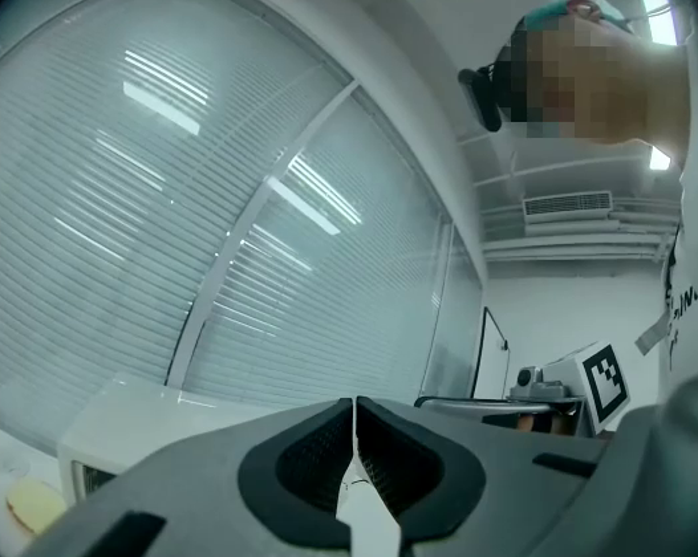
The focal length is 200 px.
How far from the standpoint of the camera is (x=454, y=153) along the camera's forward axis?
1.522 meters

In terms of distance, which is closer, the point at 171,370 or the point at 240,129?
the point at 171,370

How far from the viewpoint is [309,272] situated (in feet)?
1.864

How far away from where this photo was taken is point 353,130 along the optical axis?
74.6 cm

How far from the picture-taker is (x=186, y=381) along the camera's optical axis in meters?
0.320

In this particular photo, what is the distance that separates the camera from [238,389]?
398mm

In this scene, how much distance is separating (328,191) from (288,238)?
0.225 m

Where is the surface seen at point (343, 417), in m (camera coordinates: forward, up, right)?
(0.084, -0.068, -0.003)

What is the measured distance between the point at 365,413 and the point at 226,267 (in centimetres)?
43.6

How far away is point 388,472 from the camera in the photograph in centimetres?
6.5

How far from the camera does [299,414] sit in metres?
0.077

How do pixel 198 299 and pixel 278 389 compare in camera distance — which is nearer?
pixel 198 299

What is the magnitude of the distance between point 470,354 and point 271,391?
69.06 inches

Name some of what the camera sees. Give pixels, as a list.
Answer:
- microwave (117, 444)

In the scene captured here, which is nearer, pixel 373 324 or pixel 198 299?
pixel 198 299

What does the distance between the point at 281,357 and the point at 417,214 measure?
947 mm

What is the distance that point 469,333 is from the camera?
1.539m

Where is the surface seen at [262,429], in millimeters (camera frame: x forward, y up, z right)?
(63, -60, -35)
